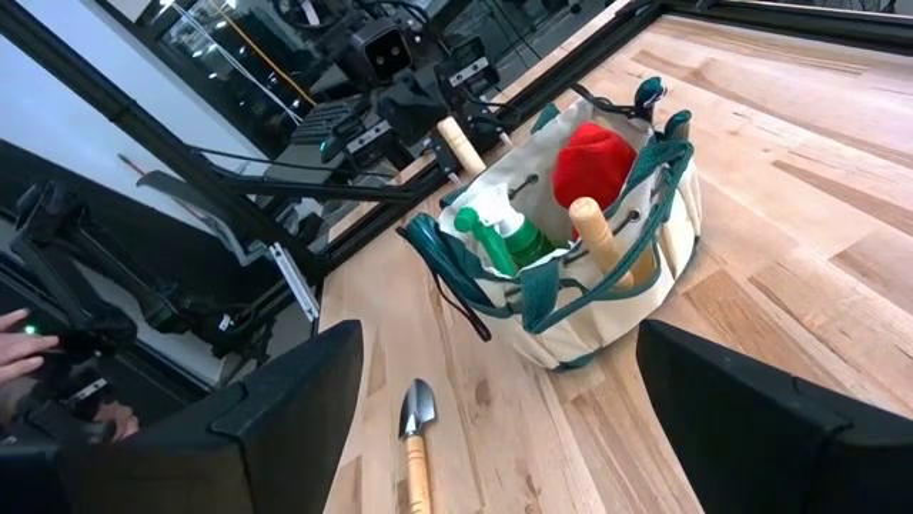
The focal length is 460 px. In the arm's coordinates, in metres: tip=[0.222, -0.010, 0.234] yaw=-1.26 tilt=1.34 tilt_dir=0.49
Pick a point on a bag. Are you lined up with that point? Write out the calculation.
Bag: at (557, 309)
Where the gripper would land, going straight down: below the image
Offset right in the image: about -0.041 m
Offset up in the image: about 0.149 m
Image right, in the arm's axes = (cos(yaw), sin(yaw)) = (cos(-1.26), sin(-1.26)) = (0.306, -0.952)
Image up, in the arm's axes = (-sin(yaw), cos(yaw)) = (0.952, 0.306)
Move = offset right * image right + offset up * image up = -0.041 * (0.306, -0.952) + 0.149 * (0.952, 0.306) = (0.129, 0.085) m
Target = tip + move = (0.222, -0.010) + (0.129, 0.085) = (0.351, 0.075) m
Distance to move = sqrt(0.129^2 + 0.085^2) = 0.154 m
Lined up (within 0.02 m)? 0.154 >= 0.02, so no
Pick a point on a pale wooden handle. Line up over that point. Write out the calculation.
Pale wooden handle: at (420, 491)
Where the gripper would land, going straight down: below the image
Offset right in the image: about -0.240 m
Offset up in the image: about 0.121 m
Image right, in the arm's axes = (cos(yaw), sin(yaw)) = (cos(-1.26), sin(-1.26)) = (0.306, -0.952)
Image up, in the arm's axes = (-sin(yaw), cos(yaw)) = (0.952, 0.306)
Move = offset right * image right + offset up * image up = -0.240 * (0.306, -0.952) + 0.121 * (0.952, 0.306) = (0.042, 0.266) m
Target = tip + move = (0.222, -0.010) + (0.042, 0.266) = (0.264, 0.256) m
Distance to move = sqrt(0.042^2 + 0.266^2) = 0.269 m
Lined up before moving (within 0.02 m)? 0.269 >= 0.02, so no
